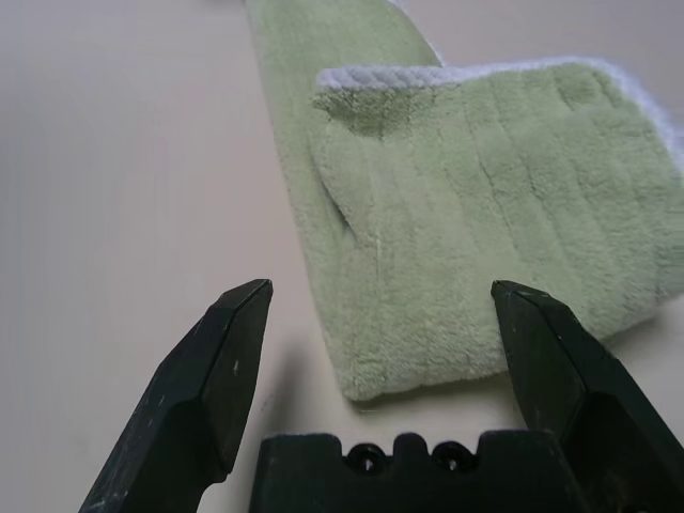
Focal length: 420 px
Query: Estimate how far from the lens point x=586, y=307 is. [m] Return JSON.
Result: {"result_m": 0.126}
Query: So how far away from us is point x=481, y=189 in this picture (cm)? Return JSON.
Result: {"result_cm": 14.8}
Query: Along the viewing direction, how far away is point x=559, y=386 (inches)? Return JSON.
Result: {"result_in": 3.3}
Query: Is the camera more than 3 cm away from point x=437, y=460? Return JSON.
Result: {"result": true}
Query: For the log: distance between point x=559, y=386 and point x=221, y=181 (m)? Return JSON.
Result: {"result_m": 0.156}
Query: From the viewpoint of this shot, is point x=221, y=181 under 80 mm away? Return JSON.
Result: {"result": false}
